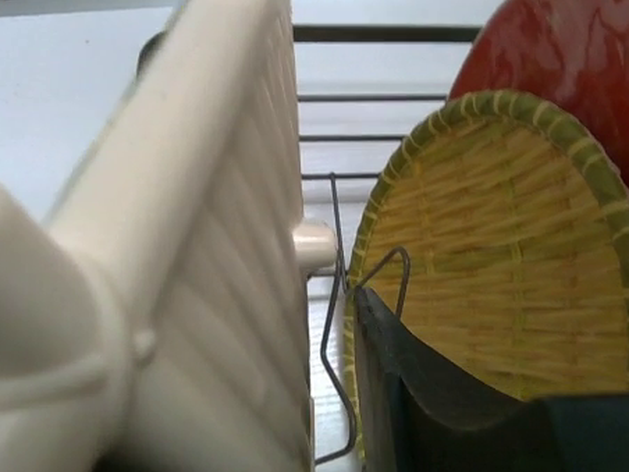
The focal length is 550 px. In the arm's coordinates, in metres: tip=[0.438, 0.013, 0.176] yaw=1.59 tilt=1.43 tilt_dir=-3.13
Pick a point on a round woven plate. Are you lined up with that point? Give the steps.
Round woven plate: pixel (505, 241)
Going straight down, the gripper lands at: (290, 426)
Error right in the picture ≈ 0.073 m
Error up in the picture ≈ 0.037 m
Picture right, in the arm's axes = (cos(yaw), sin(yaw)) = (cos(1.59), sin(1.59)) = (-0.019, 1.000)
Picture up, in the arm's axes = (-sin(yaw), cos(yaw)) = (-1.000, -0.019)
Move = error right × picture right + error up × picture up = 0.073 × (-0.019, 1.000) + 0.037 × (-1.000, -0.019) = (-0.038, 0.072) m
Target = tip + move = (0.438, 0.013) + (-0.038, 0.072) = (0.400, 0.085) m
Length of the move = √((-0.038)² + 0.072²) = 0.081 m
Lined up (within 0.02 m)? 0.081 ≥ 0.02, so no
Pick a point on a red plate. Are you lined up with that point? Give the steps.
Red plate: pixel (624, 75)
Going straight down, the gripper lands at: (290, 426)
Error right in the picture ≈ 0.079 m
Error up in the picture ≈ 0.042 m
Picture right, in the arm's axes = (cos(yaw), sin(yaw)) = (cos(1.59), sin(1.59)) = (-0.019, 1.000)
Picture up, in the arm's axes = (-sin(yaw), cos(yaw)) = (-1.000, -0.019)
Move = error right × picture right + error up × picture up = 0.079 × (-0.019, 1.000) + 0.042 × (-1.000, -0.019) = (-0.044, 0.078) m
Target = tip + move = (0.438, 0.013) + (-0.044, 0.078) = (0.394, 0.091) m
Length of the move = √((-0.044)² + 0.078²) = 0.090 m
Lined up (within 0.02 m)? 0.090 ≥ 0.02, so no
